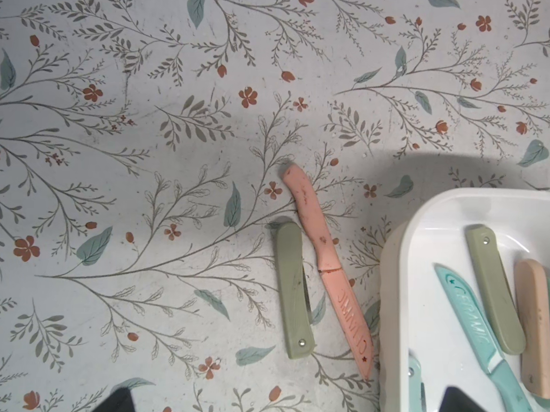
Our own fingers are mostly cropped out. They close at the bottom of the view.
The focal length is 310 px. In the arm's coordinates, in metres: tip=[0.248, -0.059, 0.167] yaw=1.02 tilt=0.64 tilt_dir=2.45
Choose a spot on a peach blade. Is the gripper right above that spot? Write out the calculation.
Peach blade: at (327, 261)
Where the gripper would land: (265, 326)
Offset right in the picture ≈ 0.049 m
Offset up in the picture ≈ 0.048 m
Picture right, in the arm's axes = (cos(yaw), sin(yaw)) = (cos(1.02), sin(1.02)) = (0.523, 0.852)
Picture up, in the arm's axes = (-sin(yaw), cos(yaw)) = (-0.852, 0.523)
Move = offset right × picture right + offset up × picture up = 0.049 × (0.523, 0.852) + 0.048 × (-0.852, 0.523) = (-0.015, 0.067) m
Target = tip + move = (0.248, -0.059) + (-0.015, 0.067) = (0.233, 0.008) m
Length of the move = √((-0.015)² + 0.067²) = 0.069 m
Lined up (within 0.02 m)? 0.069 ≥ 0.02, so no
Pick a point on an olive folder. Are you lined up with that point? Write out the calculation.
Olive folder: at (294, 290)
Where the gripper would land: (265, 326)
Offset right in the picture ≈ 0.022 m
Offset up in the picture ≈ 0.027 m
Picture right, in the arm's axes = (cos(yaw), sin(yaw)) = (cos(1.02), sin(1.02)) = (0.523, 0.852)
Picture up, in the arm's axes = (-sin(yaw), cos(yaw)) = (-0.852, 0.523)
Move = offset right × picture right + offset up × picture up = 0.022 × (0.523, 0.852) + 0.027 × (-0.852, 0.523) = (-0.011, 0.033) m
Target = tip + move = (0.248, -0.059) + (-0.011, 0.033) = (0.237, -0.026) m
Length of the move = √((-0.011)² + 0.033²) = 0.035 m
Lined up (within 0.02 m)? 0.035 ≥ 0.02, so no
